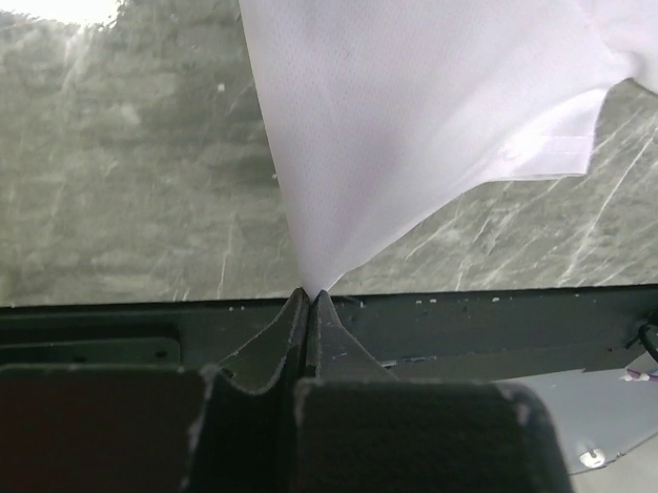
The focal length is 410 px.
Question: So how far away from us is pixel x=475, y=342 in this picture, in cm? Number only.
Answer: 32.4

Question: Give the depth of pixel x=377, y=113 relative to the camera. (Unit: cm) Number only.
Answer: 16.9

Question: Please compare pixel x=48, y=468 and pixel x=398, y=280 and say which is nearer to the camera.
Answer: pixel x=48, y=468

Question: which is nearer, pixel x=247, y=209 or pixel x=640, y=314
Answer: pixel x=247, y=209

Question: What's the z-distance of pixel x=513, y=452 from the camera, in cm? Number only.
Answer: 3.0

